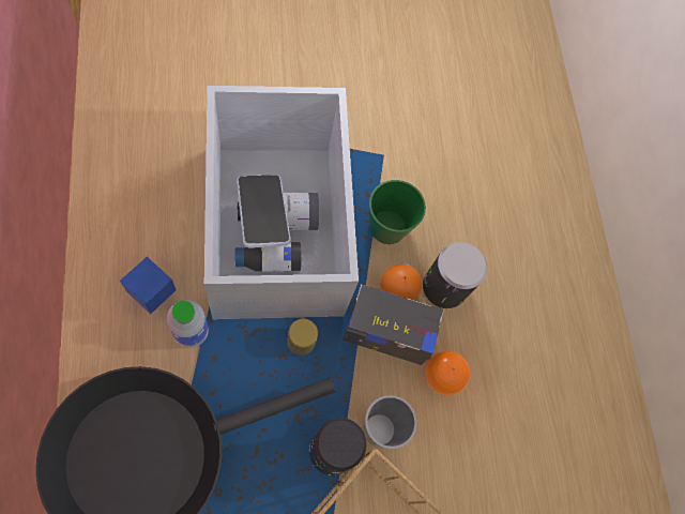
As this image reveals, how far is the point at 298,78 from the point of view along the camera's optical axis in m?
1.19

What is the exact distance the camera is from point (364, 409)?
1.00m

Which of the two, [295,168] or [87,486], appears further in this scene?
[295,168]

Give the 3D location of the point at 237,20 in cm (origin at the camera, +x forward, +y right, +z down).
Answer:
(122.0, -19.1, -42.9)

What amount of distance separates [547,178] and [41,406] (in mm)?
1073

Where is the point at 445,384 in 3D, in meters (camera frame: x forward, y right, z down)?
(0.972, 0.149, 0.185)

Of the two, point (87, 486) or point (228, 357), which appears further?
point (228, 357)

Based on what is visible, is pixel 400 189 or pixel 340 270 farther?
pixel 400 189

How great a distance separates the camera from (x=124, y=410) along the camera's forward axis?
952 millimetres

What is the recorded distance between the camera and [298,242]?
3.399 feet

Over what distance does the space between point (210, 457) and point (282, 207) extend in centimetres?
37.3

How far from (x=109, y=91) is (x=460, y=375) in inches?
29.24

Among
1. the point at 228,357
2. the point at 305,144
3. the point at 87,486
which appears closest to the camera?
the point at 87,486

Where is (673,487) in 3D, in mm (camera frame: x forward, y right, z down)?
(989, 488, 340)

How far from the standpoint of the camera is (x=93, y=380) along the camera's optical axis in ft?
3.03

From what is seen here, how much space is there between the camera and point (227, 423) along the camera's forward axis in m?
0.92

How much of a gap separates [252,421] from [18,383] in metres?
0.56

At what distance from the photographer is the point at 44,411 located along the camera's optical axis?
1.37 m

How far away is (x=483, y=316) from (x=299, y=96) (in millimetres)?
446

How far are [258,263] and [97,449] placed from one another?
13.48 inches

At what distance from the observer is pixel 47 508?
0.86 meters

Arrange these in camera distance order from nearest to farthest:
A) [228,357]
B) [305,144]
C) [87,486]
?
[87,486] → [228,357] → [305,144]

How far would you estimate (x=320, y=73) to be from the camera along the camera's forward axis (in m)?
1.20
